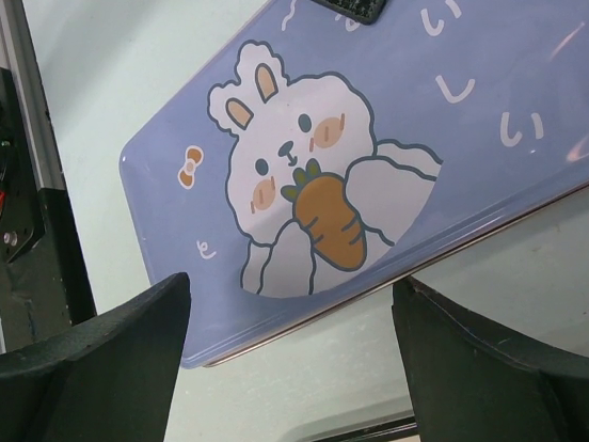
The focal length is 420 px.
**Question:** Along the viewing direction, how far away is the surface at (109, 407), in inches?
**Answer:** Depth: 3.3 in.

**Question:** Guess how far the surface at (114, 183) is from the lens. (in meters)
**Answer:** That's 0.322 m.

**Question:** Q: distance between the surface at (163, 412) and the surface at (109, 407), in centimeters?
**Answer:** Estimated: 3.9 cm.

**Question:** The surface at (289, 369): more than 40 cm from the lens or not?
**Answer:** No

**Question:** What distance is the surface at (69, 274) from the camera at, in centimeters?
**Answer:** Around 35.2 cm.

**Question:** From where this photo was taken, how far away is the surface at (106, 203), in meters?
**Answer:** Its depth is about 0.327 m.

